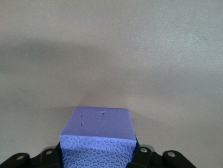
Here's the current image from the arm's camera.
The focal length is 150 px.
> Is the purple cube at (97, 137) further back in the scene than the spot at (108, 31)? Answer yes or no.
no
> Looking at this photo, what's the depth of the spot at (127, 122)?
14.3 cm
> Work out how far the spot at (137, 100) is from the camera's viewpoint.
17.0 cm
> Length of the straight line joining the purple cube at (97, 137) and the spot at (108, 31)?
10.4 cm
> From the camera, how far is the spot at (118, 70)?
16.0 cm
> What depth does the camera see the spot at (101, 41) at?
15.3 cm
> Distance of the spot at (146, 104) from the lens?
17.2 cm
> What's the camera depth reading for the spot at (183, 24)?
15.2 cm
